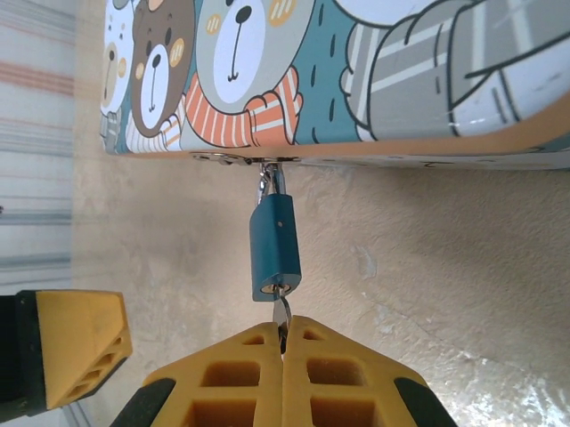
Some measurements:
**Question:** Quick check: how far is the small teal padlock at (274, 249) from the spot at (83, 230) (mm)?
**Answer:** 491

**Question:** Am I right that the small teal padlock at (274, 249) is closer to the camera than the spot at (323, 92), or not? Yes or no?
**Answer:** no

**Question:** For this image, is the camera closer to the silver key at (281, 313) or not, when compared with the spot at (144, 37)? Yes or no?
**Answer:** yes

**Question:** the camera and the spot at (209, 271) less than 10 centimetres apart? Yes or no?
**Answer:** no

